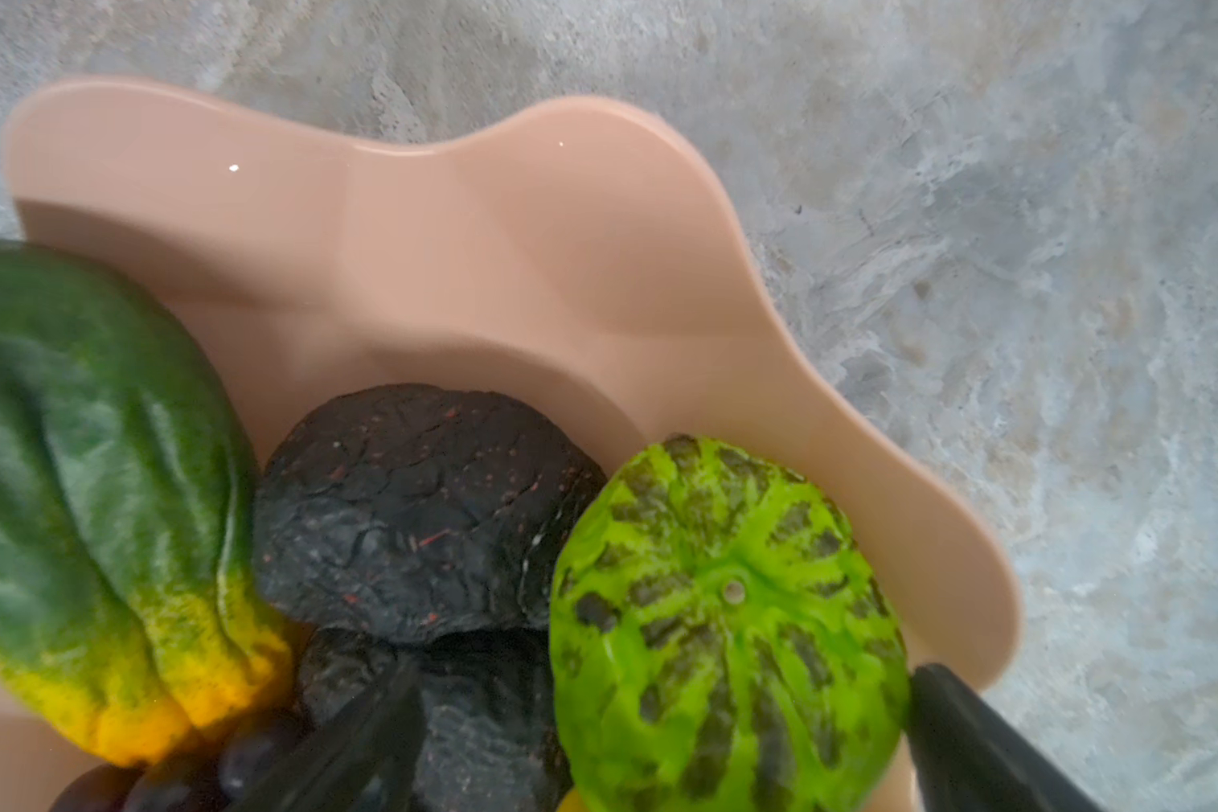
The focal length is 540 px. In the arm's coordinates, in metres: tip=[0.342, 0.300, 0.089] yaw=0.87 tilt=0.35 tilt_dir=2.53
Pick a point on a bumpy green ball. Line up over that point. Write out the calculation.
Bumpy green ball: at (730, 645)
Going straight down, the gripper lands at: (676, 693)
Error right in the picture ≈ 0.008 m
Error up in the picture ≈ 0.016 m
Picture right, in the arm's axes = (cos(yaw), sin(yaw)) = (cos(0.87), sin(0.87)) = (0.645, 0.764)
Picture up, in the arm's axes = (-sin(yaw), cos(yaw)) = (-0.764, 0.645)
Move = error right × picture right + error up × picture up = 0.008 × (0.645, 0.764) + 0.016 × (-0.764, 0.645) = (-0.007, 0.016) m
New position = tip + move = (0.342, 0.300) + (-0.007, 0.016) = (0.335, 0.316) m
Length of the move = √((-0.007)² + 0.016²) = 0.017 m
Already lined up (within 0.02 m)? 0.017 < 0.02, so yes
